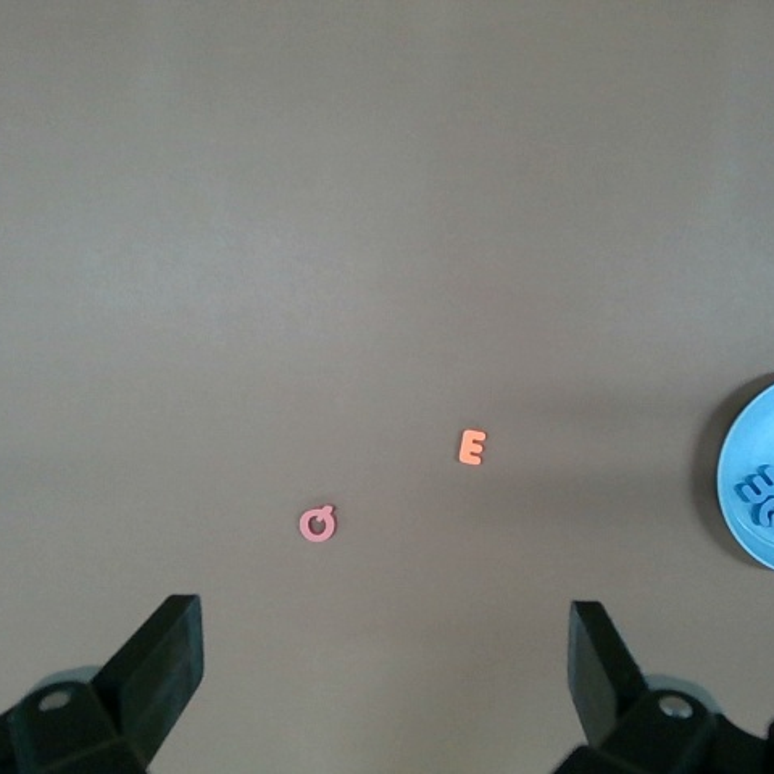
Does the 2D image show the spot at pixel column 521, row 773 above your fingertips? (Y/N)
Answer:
N.
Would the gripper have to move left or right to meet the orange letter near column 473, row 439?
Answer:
For the orange letter near column 473, row 439, it's right.
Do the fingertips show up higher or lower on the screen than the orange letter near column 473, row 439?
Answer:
The fingertips are lower in the picture.
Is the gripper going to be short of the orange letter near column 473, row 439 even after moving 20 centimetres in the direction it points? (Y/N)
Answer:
Y
